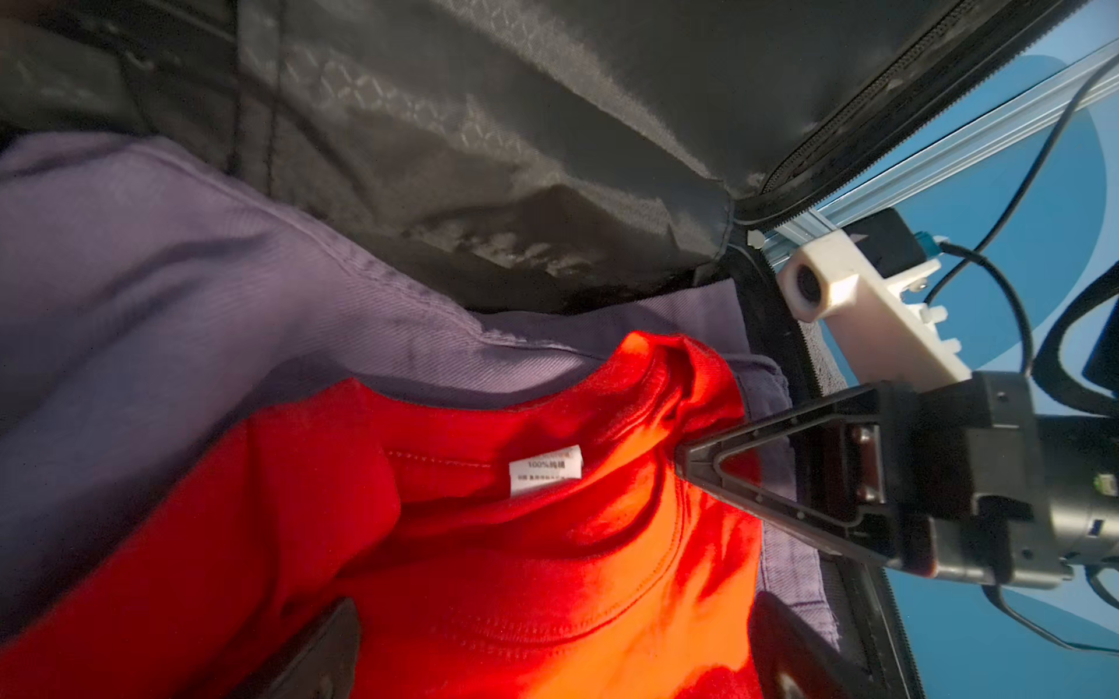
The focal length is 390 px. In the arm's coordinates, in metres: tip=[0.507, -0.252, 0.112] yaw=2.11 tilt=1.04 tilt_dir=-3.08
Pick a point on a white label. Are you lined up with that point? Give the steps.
White label: pixel (545, 468)
Where the gripper would land, going straight down: (485, 583)
Gap right in the picture: about 0.025 m
Gap up in the picture: about 0.034 m
Picture right, in the arm's axes = (cos(yaw), sin(yaw)) = (cos(2.11), sin(2.11)) = (-0.513, 0.858)
Picture up, in the arm's axes = (-sin(yaw), cos(yaw)) = (-0.858, -0.513)
Move = gap right * picture right + gap up * picture up = 0.025 * (-0.513, 0.858) + 0.034 * (-0.858, -0.513) = (-0.042, 0.004) m
Goal = tip + move = (0.507, -0.252) + (-0.042, 0.004) = (0.465, -0.248) m
Length of the move = sqrt((-0.042)^2 + 0.004^2) = 0.042 m
Lined up (within 0.02 m)? 0.042 >= 0.02, so no
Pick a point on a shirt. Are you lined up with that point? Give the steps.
Shirt: pixel (555, 612)
Where the gripper would land, going straight down: (485, 583)
Gap right in the picture: about 0.022 m
Gap up in the picture: about -0.008 m
Picture right, in the arm's axes = (cos(yaw), sin(yaw)) = (cos(2.11), sin(2.11)) = (-0.513, 0.858)
Picture up, in the arm's axes = (-sin(yaw), cos(yaw)) = (-0.858, -0.513)
Move = gap right * picture right + gap up * picture up = 0.022 * (-0.513, 0.858) + (-0.008) * (-0.858, -0.513) = (-0.004, 0.023) m
Goal = tip + move = (0.507, -0.252) + (-0.004, 0.023) = (0.503, -0.229) m
Length of the move = sqrt((-0.004)^2 + 0.023^2) = 0.023 m
Lined up (within 0.02 m)? 0.023 >= 0.02, so no
